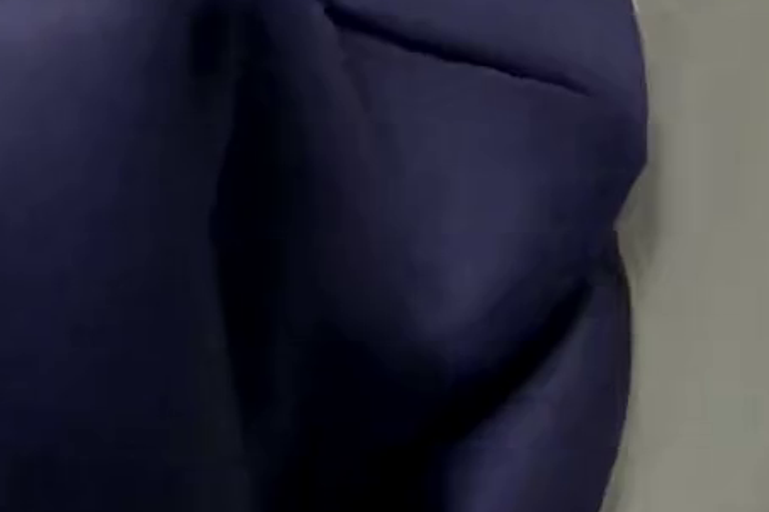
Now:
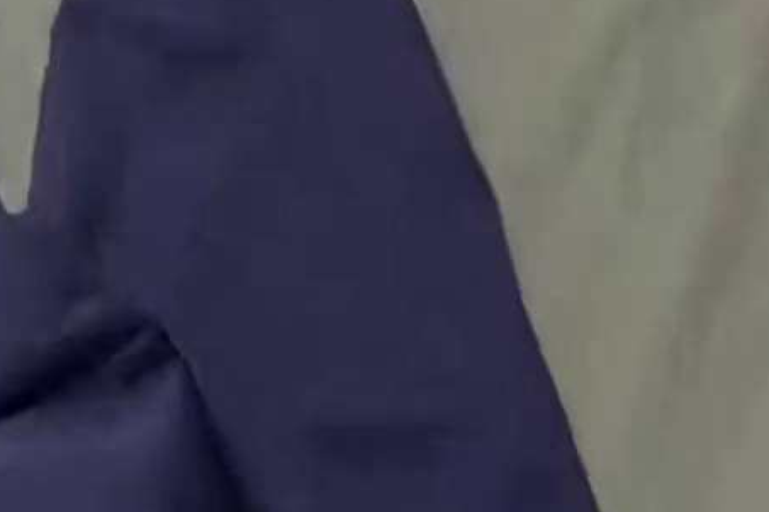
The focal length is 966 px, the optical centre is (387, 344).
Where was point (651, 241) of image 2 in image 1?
out of view
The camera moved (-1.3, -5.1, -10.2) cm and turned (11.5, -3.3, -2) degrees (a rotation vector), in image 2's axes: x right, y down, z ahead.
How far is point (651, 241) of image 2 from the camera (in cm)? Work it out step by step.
Same point in image 1: out of view, so can't triangulate
Estimated depth ≈ 30.0 cm
